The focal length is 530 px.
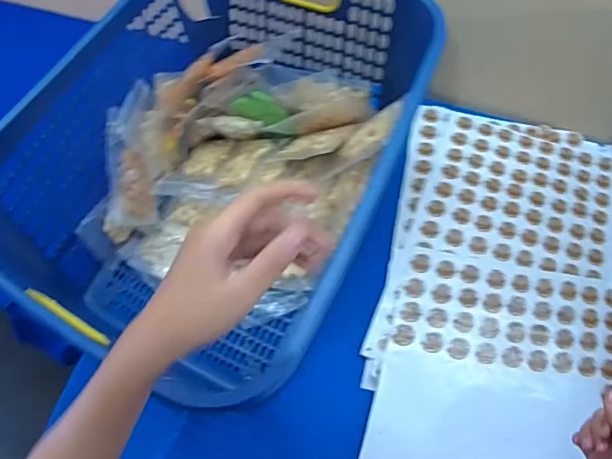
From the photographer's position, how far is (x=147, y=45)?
2.406ft

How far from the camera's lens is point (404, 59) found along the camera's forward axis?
0.673 m

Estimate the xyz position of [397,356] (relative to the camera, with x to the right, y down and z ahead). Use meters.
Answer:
(0.122, 0.178, 0.708)

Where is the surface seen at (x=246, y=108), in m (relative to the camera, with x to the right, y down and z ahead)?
(-0.090, -0.181, 0.782)

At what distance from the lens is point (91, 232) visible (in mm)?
736

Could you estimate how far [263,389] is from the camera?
39.6 cm

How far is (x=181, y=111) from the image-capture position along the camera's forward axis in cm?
76.6

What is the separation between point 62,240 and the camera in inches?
27.46

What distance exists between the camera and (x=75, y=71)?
0.624m

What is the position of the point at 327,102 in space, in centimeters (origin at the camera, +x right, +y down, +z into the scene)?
(3.2, -18.7, 76.2)

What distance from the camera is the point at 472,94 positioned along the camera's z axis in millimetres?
883

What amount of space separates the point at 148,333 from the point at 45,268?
0.462 metres

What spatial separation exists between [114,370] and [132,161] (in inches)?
19.02

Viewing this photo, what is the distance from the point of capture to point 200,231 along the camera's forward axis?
30.0cm

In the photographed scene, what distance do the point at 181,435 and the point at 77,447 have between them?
0.343m
